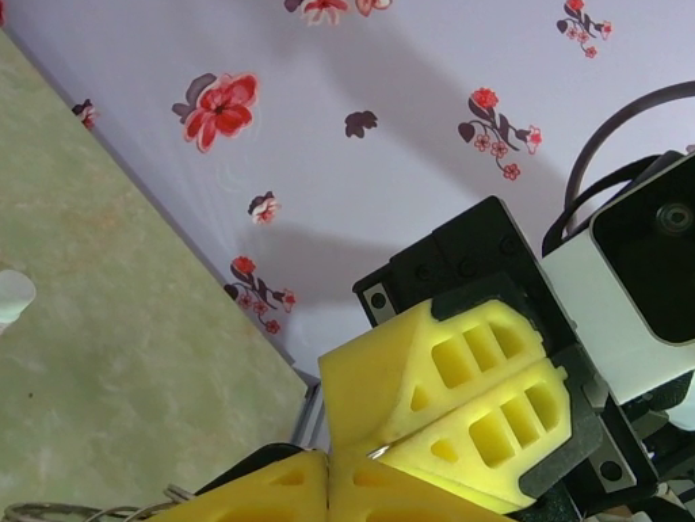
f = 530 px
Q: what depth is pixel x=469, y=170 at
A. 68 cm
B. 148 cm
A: A
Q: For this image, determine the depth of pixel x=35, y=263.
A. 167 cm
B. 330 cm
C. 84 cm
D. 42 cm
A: D
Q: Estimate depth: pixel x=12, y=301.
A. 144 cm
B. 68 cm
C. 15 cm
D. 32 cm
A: D
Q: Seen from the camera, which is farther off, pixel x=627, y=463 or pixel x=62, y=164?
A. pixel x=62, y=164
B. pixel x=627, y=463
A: A
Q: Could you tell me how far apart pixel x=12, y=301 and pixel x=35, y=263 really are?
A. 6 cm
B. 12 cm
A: B
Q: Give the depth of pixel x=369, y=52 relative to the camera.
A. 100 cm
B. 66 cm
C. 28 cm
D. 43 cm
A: B
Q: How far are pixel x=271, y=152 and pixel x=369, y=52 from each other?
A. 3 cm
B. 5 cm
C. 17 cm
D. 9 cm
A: C
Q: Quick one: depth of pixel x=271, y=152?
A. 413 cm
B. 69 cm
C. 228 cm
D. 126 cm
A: B
